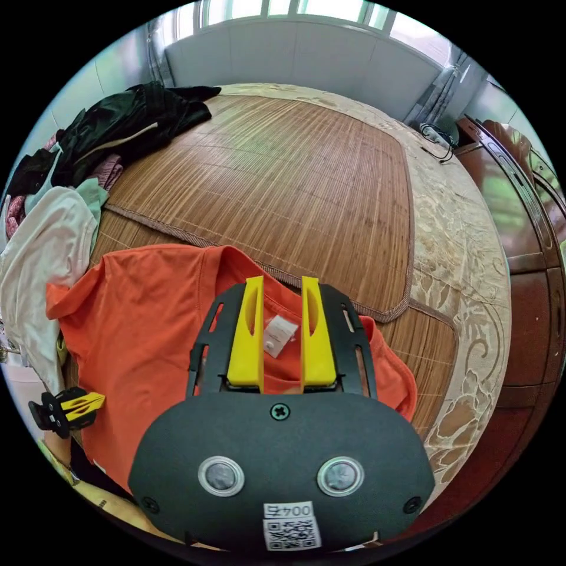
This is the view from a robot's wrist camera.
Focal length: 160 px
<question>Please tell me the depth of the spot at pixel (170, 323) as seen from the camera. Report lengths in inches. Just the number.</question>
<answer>7</answer>
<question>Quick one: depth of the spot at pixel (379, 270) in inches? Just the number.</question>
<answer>9</answer>
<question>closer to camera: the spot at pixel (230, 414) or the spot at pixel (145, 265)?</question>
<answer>spot at pixel (230, 414)</answer>
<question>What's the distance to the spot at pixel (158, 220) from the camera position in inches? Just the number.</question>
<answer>8</answer>
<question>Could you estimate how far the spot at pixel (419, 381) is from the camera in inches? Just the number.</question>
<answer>8</answer>
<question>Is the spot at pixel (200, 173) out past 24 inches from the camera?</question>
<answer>No</answer>
